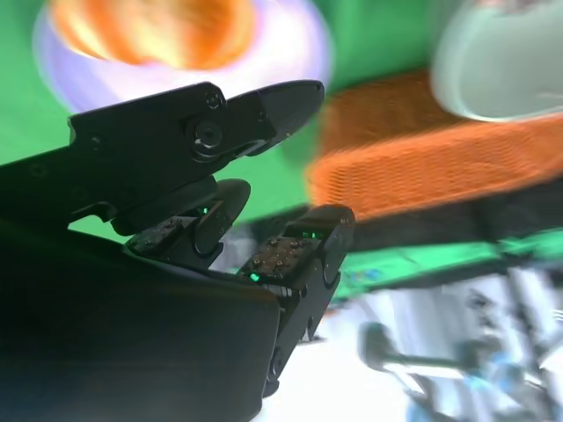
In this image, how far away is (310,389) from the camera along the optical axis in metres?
1.832

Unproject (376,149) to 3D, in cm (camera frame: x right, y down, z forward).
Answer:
(7.3, -4.8, 27.4)

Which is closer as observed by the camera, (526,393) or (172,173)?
(172,173)

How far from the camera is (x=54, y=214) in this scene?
0.210 feet

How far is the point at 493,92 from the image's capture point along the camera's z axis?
0.820 feet

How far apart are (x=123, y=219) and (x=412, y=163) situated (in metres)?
0.411

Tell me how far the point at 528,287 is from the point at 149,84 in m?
2.045

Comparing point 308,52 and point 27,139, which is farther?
point 27,139

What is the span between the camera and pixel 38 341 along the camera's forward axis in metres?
0.048

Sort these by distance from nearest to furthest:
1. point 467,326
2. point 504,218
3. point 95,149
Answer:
point 95,149
point 504,218
point 467,326

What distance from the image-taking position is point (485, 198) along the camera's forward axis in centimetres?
82.9

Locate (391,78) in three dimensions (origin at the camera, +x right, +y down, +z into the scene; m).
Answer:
(0.099, -0.123, 0.318)

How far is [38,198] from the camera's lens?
0.062 metres

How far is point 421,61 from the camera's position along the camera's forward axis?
1.015ft

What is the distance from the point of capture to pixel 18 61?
238mm

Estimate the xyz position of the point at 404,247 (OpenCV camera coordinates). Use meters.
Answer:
(0.295, 0.093, 0.848)

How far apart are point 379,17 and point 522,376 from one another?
1667mm

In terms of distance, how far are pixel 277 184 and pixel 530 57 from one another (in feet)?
1.077

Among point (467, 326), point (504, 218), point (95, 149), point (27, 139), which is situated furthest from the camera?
point (467, 326)

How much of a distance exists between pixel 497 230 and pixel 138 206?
2.963 feet

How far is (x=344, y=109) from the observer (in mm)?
313

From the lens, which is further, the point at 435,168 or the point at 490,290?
the point at 490,290

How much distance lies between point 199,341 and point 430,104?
0.282m
